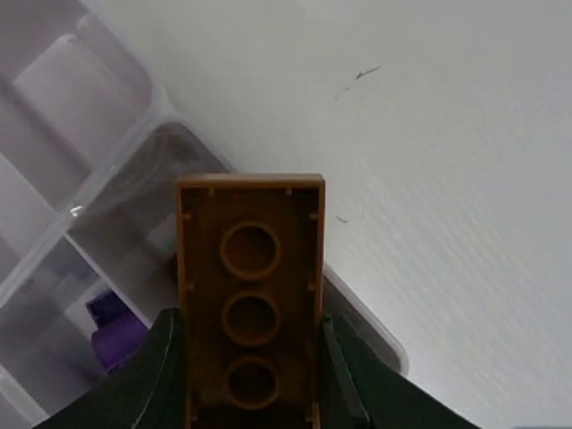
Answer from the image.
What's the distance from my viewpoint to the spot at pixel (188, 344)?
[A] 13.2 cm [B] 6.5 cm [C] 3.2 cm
[A] 13.2 cm
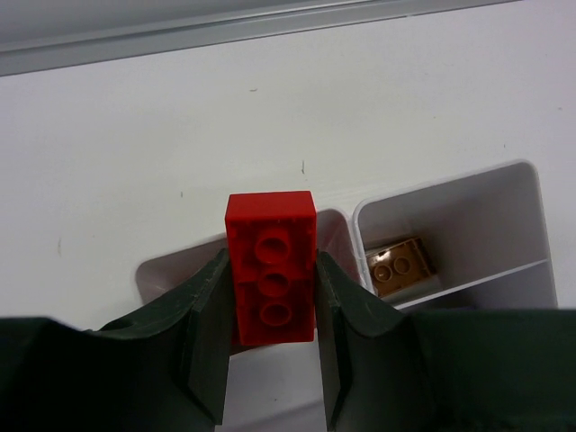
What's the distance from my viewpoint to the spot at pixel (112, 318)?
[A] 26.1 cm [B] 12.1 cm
[A] 26.1 cm
